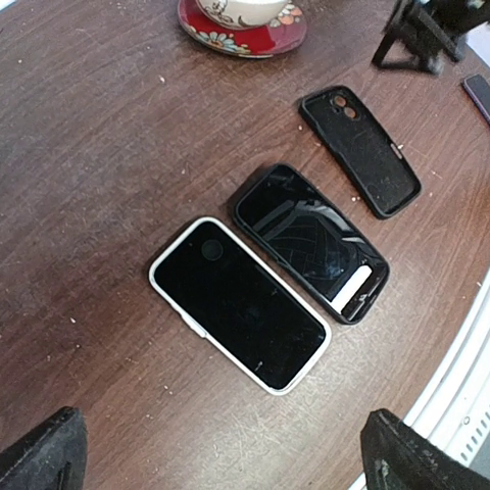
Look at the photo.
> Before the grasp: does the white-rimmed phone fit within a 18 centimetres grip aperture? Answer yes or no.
Yes
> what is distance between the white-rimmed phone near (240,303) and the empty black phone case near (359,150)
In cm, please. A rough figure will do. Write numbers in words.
Twenty-one centimetres
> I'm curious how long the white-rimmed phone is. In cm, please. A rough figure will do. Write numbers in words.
Fifteen centimetres
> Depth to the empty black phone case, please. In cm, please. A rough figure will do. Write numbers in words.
Thirty-three centimetres
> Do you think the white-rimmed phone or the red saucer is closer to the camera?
The white-rimmed phone
